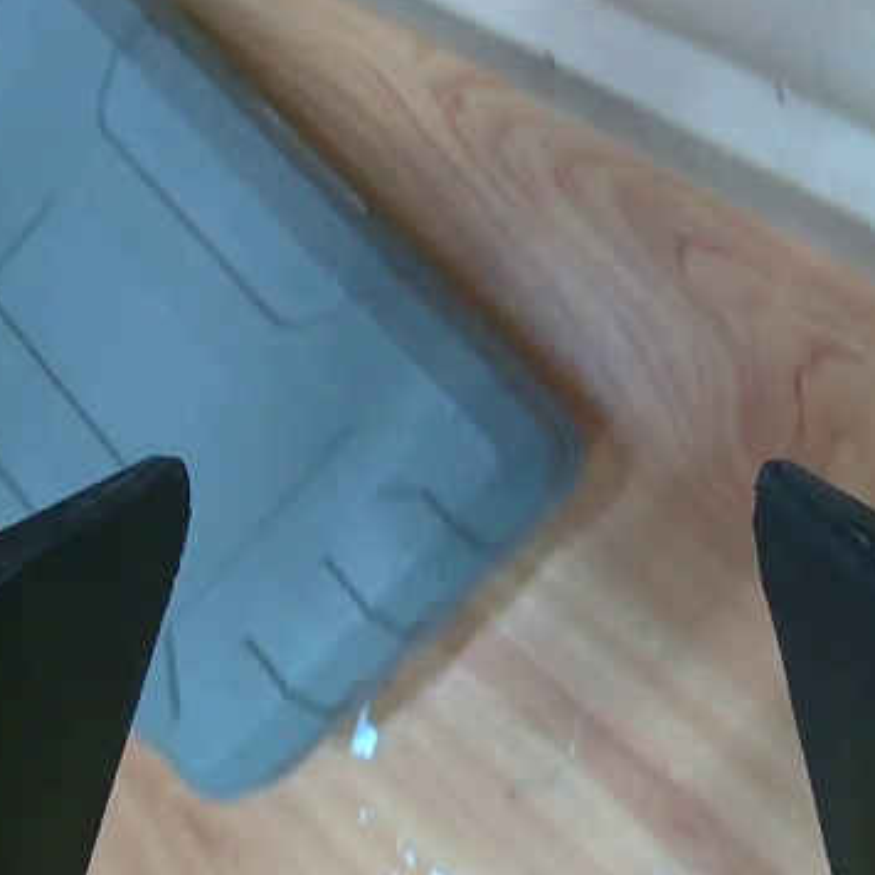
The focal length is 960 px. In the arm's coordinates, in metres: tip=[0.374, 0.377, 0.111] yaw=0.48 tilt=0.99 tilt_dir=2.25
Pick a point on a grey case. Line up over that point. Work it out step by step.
Grey case: pixel (89, 264)
Going straight down, the gripper lands at: (543, 475)
Offset right in the image ≈ -0.107 m
Offset up in the image ≈ 0.046 m
Image right, in the arm's axes = (cos(yaw), sin(yaw)) = (cos(0.48), sin(0.48)) = (0.887, 0.462)
Image up, in the arm's axes = (-sin(yaw), cos(yaw)) = (-0.462, 0.887)
Move = offset right × image right + offset up × image up = -0.107 × (0.887, 0.462) + 0.046 × (-0.462, 0.887) = (-0.116, -0.009) m
New position = tip + move = (0.374, 0.377) + (-0.116, -0.009) = (0.258, 0.368) m
Distance to move = √((-0.116)² + (-0.009)²) = 0.116 m
Lined up before the move (within 0.02 m)? 0.116 ≥ 0.02, so no
